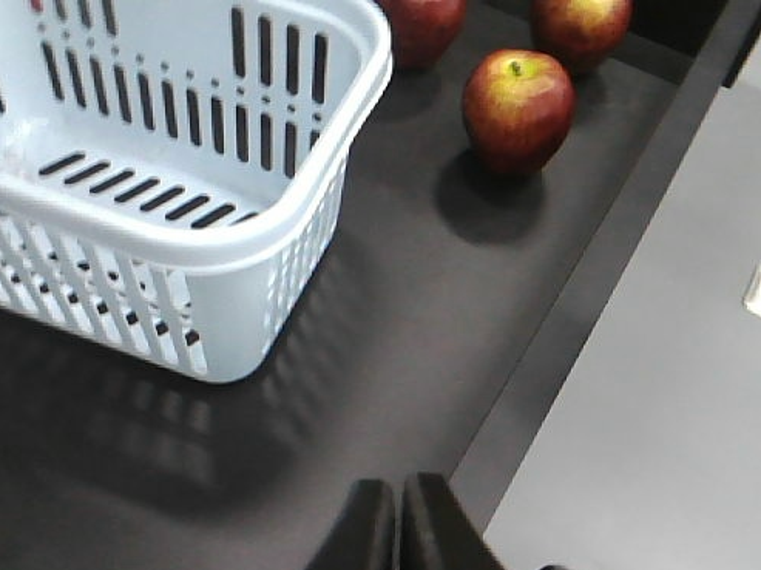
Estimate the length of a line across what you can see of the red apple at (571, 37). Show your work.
Real span ~ 6.7 cm
Edges: (533, 37), (622, 37)
Span in the image = 622 - 533 = 89 px
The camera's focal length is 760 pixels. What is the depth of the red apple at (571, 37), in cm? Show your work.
Distance = focal length * real span / span in the image = 760 * 6.7 / 89 = 57.2 cm
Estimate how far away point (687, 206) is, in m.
1.433
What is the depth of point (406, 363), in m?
0.455
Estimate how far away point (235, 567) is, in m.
0.377
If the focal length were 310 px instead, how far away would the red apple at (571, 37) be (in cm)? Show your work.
Distance = focal length * real span / span in the image = 310 * 6.7 / 89 = 23.3 cm
